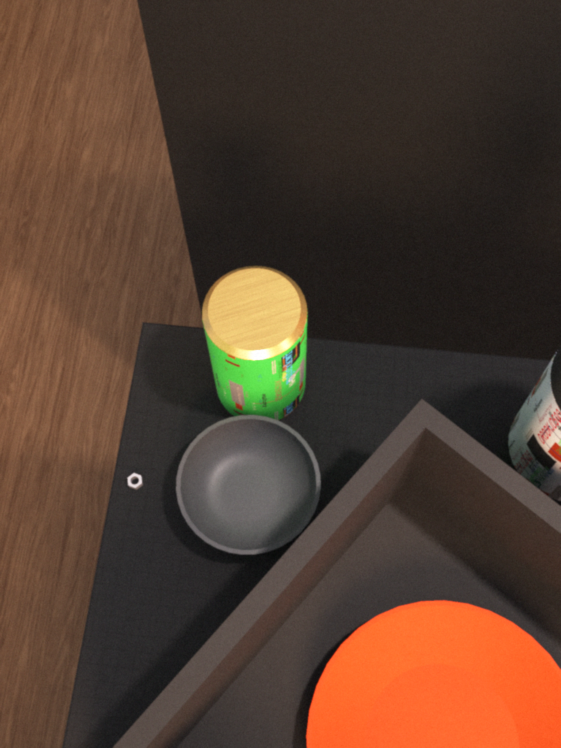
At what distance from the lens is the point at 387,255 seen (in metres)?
0.907

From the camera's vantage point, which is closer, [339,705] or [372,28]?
[339,705]

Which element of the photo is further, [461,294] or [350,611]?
[461,294]

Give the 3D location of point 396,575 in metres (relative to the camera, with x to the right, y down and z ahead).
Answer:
(0.078, 0.136, 0.619)

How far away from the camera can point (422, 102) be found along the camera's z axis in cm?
69.8

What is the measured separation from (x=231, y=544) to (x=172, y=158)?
1.176 feet

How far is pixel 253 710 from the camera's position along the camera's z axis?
587 millimetres

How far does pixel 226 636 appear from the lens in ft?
1.613

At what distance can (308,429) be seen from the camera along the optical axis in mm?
667

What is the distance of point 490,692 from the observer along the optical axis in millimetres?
585

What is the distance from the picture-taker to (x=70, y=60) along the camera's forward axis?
1848 mm

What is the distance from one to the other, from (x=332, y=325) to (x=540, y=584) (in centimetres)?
51.6

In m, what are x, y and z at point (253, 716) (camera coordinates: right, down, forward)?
(-0.017, 0.220, 0.585)

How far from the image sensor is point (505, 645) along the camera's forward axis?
1.915 feet

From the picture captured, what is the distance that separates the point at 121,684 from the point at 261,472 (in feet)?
0.556

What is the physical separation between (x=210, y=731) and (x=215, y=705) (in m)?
0.016

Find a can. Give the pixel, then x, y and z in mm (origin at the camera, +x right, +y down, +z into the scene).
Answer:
(257, 341), at (-14, -20, 561)

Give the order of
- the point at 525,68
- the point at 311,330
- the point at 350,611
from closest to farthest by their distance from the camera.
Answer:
1. the point at 350,611
2. the point at 525,68
3. the point at 311,330
